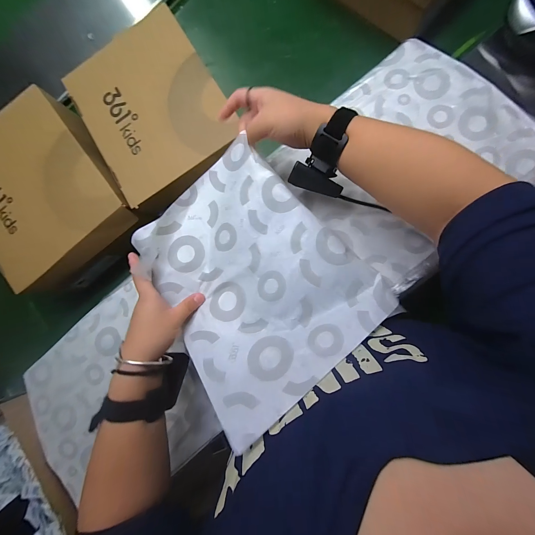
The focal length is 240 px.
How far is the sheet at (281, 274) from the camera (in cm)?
26.3
